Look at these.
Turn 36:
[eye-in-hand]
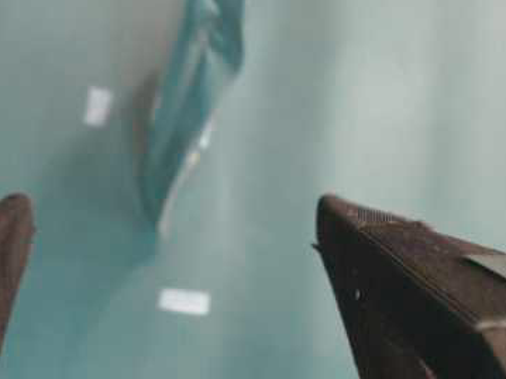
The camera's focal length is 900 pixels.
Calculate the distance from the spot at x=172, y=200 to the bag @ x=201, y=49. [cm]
My estimate is 7.2 cm.

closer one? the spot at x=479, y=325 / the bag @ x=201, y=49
The spot at x=479, y=325 is nearer the lens.

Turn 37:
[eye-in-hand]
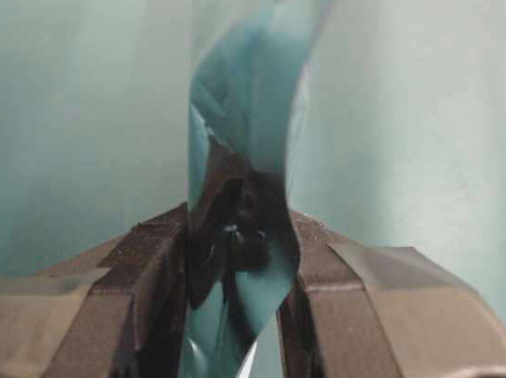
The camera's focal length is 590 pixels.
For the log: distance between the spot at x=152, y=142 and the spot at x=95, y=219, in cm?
3.0 cm or so.

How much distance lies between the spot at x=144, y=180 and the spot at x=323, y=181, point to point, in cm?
roughly 5.4 cm

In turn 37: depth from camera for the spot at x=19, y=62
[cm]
Estimated at 19.5 cm.

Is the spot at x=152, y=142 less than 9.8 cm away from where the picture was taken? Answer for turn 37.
Nope.

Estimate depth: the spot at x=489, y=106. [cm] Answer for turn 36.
It's roughly 38.9 cm from the lens.

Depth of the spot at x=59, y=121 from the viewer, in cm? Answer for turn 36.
The spot at x=59, y=121 sits about 34.4 cm away.

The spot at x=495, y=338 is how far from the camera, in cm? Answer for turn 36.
It's roughly 8.9 cm from the lens.

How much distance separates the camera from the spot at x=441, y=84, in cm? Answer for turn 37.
It's about 20.7 cm away.

